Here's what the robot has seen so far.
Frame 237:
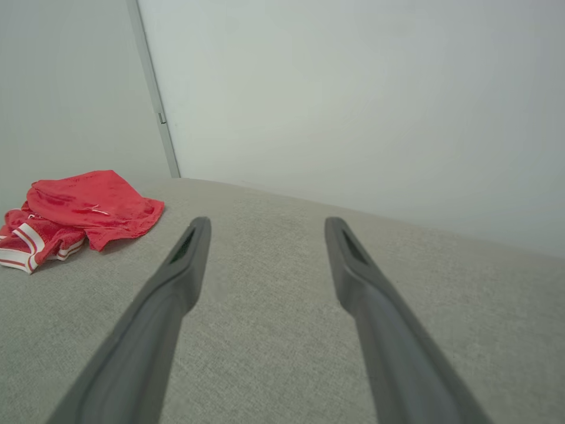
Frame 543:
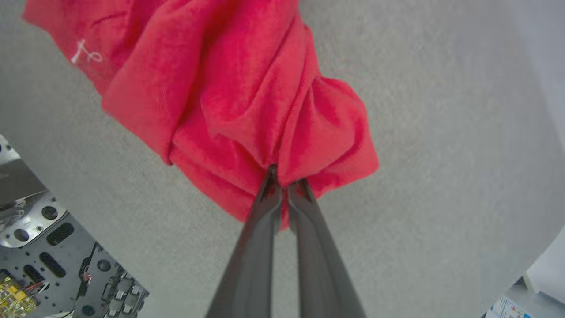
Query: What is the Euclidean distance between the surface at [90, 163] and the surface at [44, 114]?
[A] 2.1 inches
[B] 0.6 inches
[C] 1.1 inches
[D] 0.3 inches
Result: [A]
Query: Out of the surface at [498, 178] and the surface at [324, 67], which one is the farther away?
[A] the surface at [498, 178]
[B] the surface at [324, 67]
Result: [A]
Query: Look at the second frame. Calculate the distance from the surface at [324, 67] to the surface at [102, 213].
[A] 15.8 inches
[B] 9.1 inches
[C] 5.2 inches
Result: [B]
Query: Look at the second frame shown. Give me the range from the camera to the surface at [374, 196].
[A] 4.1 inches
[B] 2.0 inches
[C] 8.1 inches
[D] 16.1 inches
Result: [C]
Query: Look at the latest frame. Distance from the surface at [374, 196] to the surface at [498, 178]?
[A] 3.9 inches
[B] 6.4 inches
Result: [B]
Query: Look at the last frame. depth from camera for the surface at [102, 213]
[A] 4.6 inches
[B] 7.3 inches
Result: [B]
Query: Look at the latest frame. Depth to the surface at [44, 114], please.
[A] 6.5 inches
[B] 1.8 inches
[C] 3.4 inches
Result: [A]
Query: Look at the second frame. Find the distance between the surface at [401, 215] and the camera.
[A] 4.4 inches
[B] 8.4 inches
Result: [B]
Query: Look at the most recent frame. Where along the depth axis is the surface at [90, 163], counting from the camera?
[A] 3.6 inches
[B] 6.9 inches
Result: [B]
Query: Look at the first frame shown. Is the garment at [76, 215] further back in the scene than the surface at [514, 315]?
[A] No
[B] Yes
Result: [B]
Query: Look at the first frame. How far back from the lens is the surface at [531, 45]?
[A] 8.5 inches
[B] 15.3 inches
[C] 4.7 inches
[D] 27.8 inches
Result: [B]
